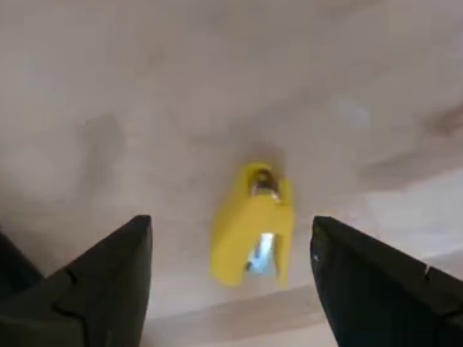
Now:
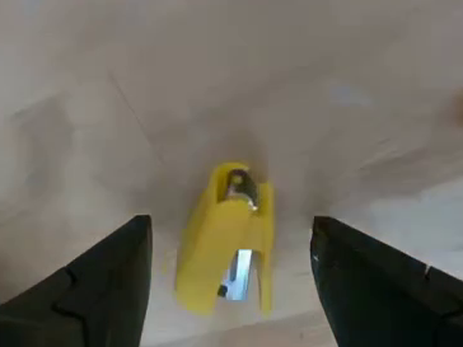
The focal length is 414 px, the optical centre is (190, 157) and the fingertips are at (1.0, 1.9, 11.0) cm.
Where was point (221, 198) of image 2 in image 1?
[249, 192]
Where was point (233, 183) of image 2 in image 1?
[258, 180]
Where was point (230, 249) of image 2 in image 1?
[255, 233]
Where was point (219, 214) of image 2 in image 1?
[246, 205]
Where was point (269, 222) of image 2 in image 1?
[290, 211]
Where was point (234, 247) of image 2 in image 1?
[259, 231]
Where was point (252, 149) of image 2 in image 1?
[273, 152]
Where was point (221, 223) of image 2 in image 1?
[248, 212]
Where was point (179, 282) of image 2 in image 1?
[213, 259]
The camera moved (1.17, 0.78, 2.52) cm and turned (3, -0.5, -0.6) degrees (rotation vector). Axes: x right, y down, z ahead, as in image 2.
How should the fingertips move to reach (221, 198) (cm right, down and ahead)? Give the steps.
Match in image 1: (249, 192)
Lens distortion: small
Without the rotation = (249, 192) rotated by (-3, 0.5, 0.6) degrees = (253, 215)
Disparity in x = 253 - 221 = 32 px
Pixels from centre = 253 - 190 = 63 px
Depth = (focal length · move right - pixels from centre · move ahead) / disparity = (414 · 1.17 - 63 · 2.52) / 32 = (484.38 - 158.76) / 32 = 325.62 / 32 = 10.2 cm
Right of the camera = (x - centre x) · depth / focal length = (221 - 190) · 10.2 / 414 = 0.8 cm
Down from the camera = (y - centre y) · depth / focal length = (198 - 157) · 10.2 / 414 = 1.0 cm
Offset = (right, down, depth) - fingertips = (0.8, 1.0, 10.2) - (1.0, 1.9, 11.0) = (-0.2, -0.9, -0.8) cm
Between the fingers? maybe
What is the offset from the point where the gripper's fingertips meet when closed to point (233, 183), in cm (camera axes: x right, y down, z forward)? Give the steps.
Match in image 1: (258, 180)
Lens distortion: small
Without the rotation = (258, 180) rotated by (-3, 0.5, 0.6) degrees = (262, 203)
Disparity in x = 262 - 233 = 29 px
Pixels from centre = 262 - 190 = 72 px
Depth = (focal length · move right - pixels from centre · move ahead) / disparity = (414 · 1.17 - 72 · 2.52) / 29 = (484.38 - 181.44) / 29 = 302.94 / 29 = 10.4 cm
Right of the camera = (x - centre x) · depth / focal length = (233 - 190) · 10.4 / 414 = 1.1 cm
Down from the camera = (y - centre y) · depth / focal length = (183 - 157) · 10.4 / 414 = 0.7 cm
Offset = (right, down, depth) - fingertips = (1.1, 0.7, 10.4) - (1.0, 1.9, 11.0) = (0.1, -1.2, -0.6) cm
Between the fingers? maybe
